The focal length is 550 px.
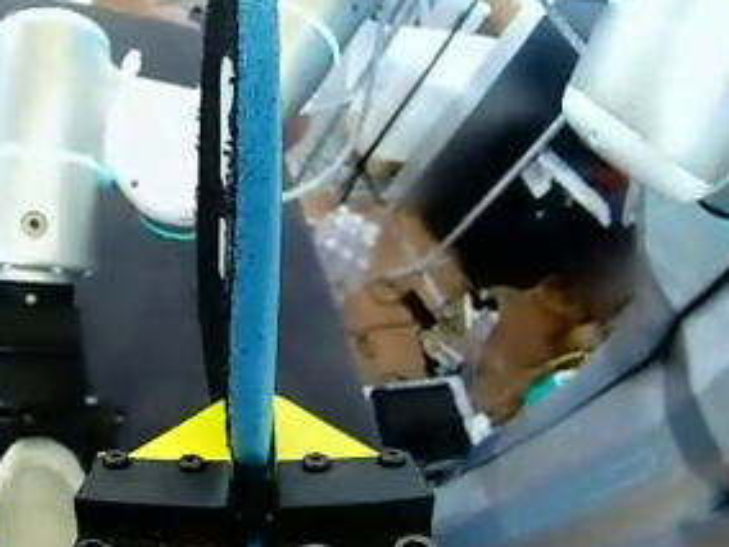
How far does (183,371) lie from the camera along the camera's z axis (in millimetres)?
495

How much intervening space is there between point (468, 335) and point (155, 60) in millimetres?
1588

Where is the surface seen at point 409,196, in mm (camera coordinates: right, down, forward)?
(187, -309, 2207)

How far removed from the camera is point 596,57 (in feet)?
1.000

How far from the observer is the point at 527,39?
169.1 centimetres

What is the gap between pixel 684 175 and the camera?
29.7 centimetres

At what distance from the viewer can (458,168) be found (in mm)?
2086

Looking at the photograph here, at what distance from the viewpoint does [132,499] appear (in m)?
0.074

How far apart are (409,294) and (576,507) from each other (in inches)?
55.12

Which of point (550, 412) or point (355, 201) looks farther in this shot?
point (355, 201)

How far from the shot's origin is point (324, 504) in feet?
0.256

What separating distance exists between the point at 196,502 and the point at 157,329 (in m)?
0.463

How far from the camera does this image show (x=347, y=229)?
65.71 inches

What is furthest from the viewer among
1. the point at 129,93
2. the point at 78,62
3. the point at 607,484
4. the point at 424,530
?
the point at 607,484

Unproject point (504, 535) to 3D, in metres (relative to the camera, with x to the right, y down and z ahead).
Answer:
(0.228, 0.401, 0.748)

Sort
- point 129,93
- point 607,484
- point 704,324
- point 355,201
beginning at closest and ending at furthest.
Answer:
point 129,93
point 704,324
point 607,484
point 355,201

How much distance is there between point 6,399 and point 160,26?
2.534ft

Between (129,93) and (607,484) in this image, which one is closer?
(129,93)

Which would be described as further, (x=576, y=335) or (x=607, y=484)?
(x=576, y=335)

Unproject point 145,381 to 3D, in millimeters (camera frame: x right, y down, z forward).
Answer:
(-196, 104, 465)

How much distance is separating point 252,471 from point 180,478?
0.54 inches

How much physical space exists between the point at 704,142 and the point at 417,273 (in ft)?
6.010

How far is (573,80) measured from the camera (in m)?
0.322
